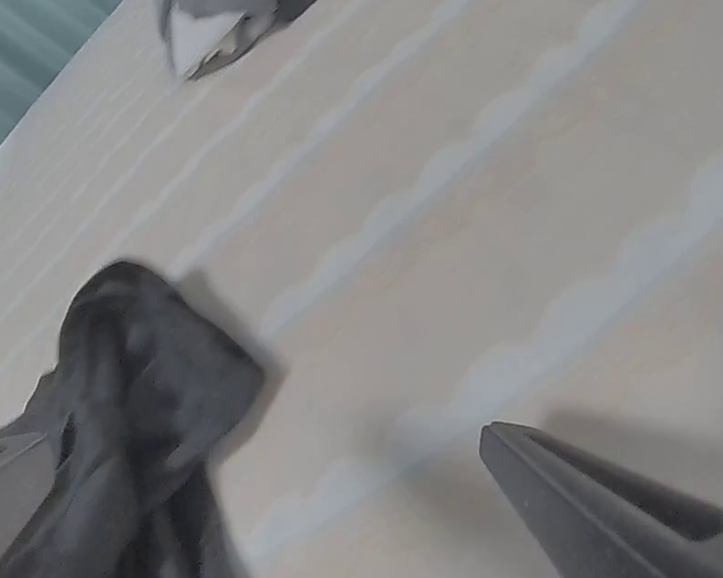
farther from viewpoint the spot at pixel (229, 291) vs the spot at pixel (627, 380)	The spot at pixel (229, 291).
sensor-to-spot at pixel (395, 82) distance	8.4 in.
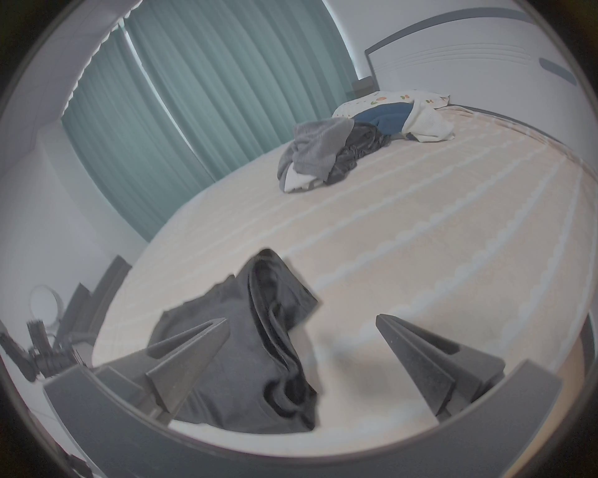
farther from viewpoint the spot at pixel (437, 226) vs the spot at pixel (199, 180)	The spot at pixel (199, 180).
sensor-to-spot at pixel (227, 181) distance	39.3 in.
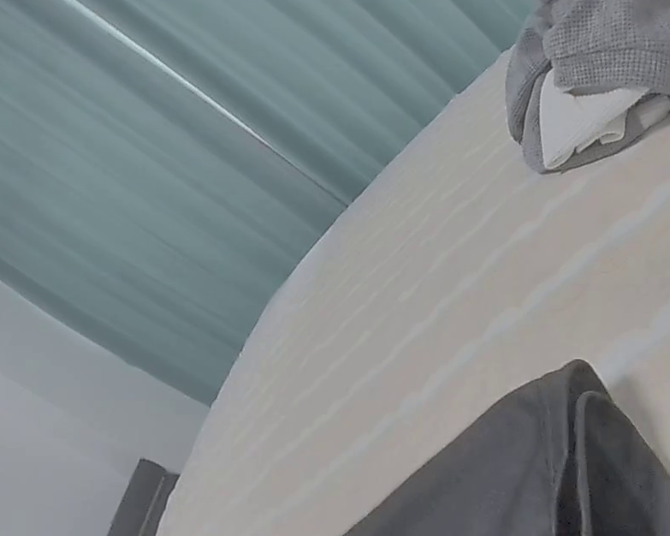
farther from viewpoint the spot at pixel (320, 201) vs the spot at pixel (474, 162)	The spot at pixel (320, 201).
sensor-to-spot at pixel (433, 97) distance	59.8 in.
